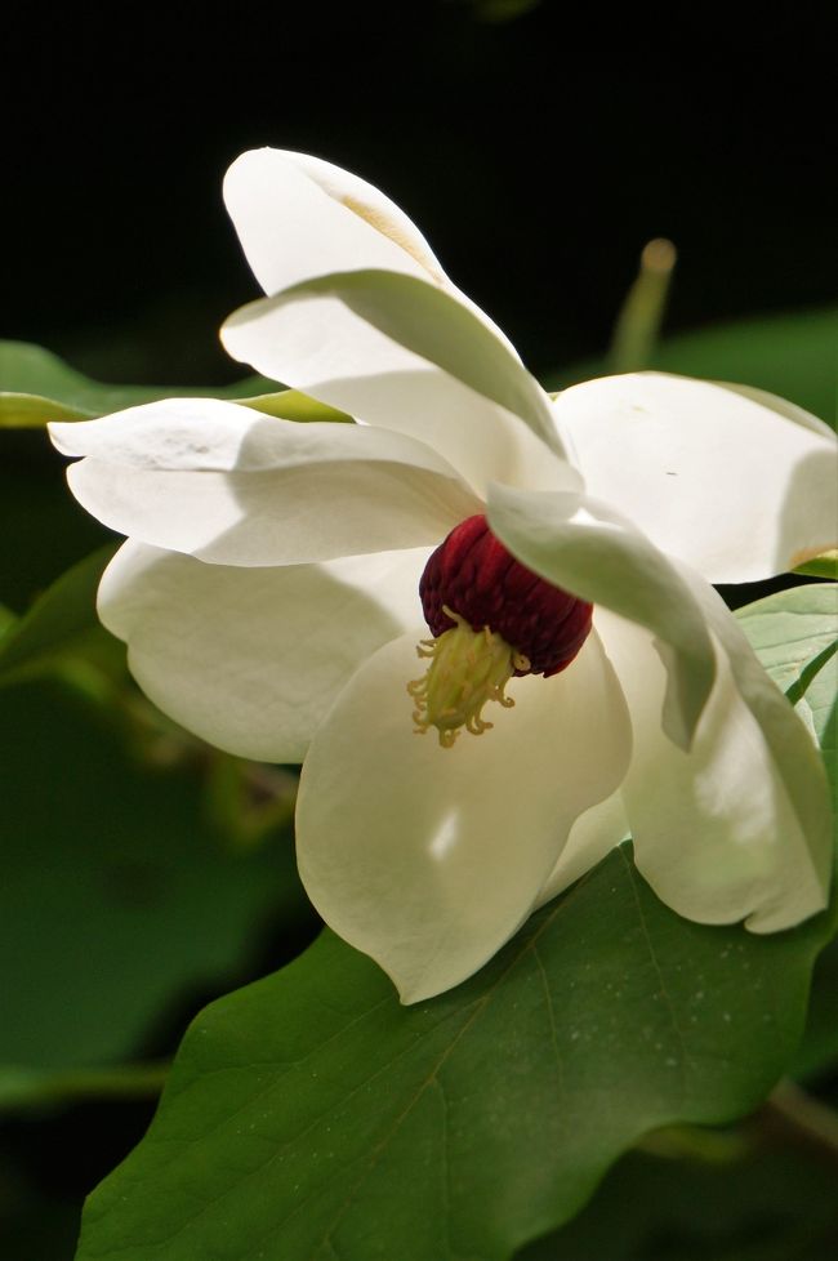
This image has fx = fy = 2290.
- the spot at (227, 468) further than 40 centimeters from cam
(yes/no)
- no
- How far away from the viewer does the spot at (780, 753) sit? Answer in a sentence.
- The spot at (780, 753) sits 20.8 centimeters from the camera.
- Give me the depth of the curved white petal near (259, 484). Answer in a sentence.
- The distance between the lens and the curved white petal near (259, 484) is 22.5 centimeters.
